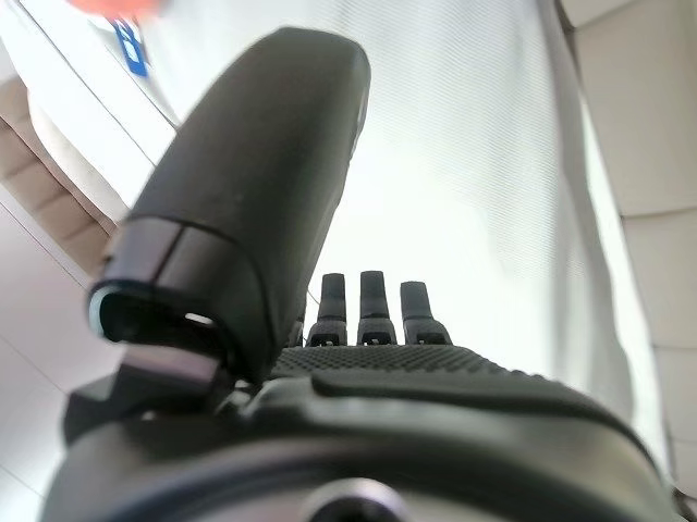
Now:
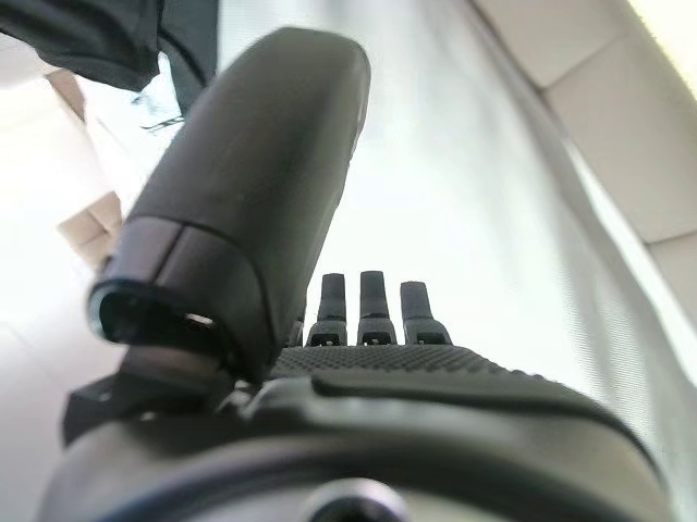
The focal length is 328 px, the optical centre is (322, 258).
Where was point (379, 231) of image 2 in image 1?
[367, 168]
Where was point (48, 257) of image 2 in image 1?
out of view
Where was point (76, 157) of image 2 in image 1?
out of view
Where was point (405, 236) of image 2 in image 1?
[397, 178]
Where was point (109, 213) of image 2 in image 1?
[15, 104]
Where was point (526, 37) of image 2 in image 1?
out of view
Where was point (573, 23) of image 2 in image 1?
out of view
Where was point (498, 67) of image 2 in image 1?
out of view
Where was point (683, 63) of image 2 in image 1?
out of view
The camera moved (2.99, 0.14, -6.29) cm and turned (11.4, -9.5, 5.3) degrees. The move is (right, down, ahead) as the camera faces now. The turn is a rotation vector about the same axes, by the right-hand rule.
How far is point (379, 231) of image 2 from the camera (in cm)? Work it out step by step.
Match in image 1: (367, 168)
Lens distortion: small
With the camera's turn undone = (367, 168) rotated by (-11.4, 9.5, -5.3) degrees = (416, 227)
Parallax in x = 416 - 379 = 37 px
Pixels from centre = 416 - 322 = 94 px
Depth = (focal length · move right - pixels from centre · move ahead) / parallax = (328 · 2.99 - 94 · (-6.29)) / 37 = (980.72 - (-591.26)) / 37 = 1571.98 / 37 = 42.5 cm
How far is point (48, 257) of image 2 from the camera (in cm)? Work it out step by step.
Match in image 1: out of view, so can't triangulate
Depth ≈ 136.4 cm
